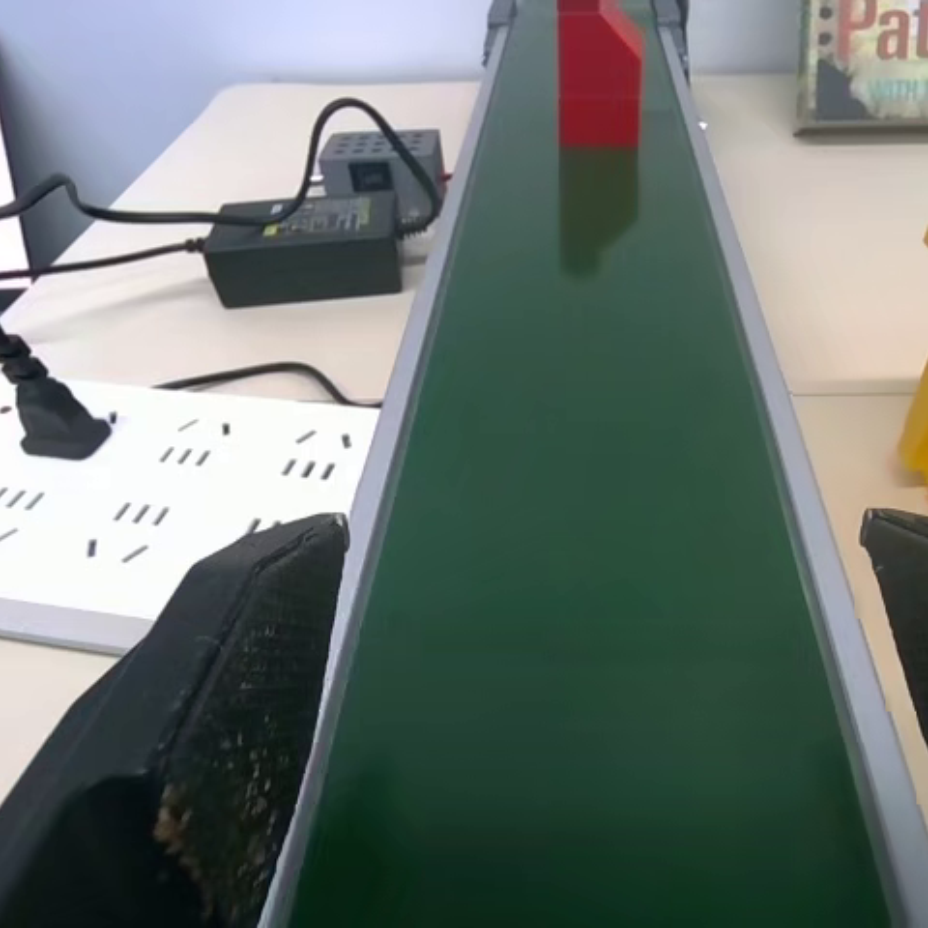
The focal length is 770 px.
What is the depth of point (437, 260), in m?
0.233
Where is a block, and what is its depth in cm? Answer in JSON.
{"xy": [602, 80], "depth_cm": 27.6}
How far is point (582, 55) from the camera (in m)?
0.270
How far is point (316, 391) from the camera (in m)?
0.312
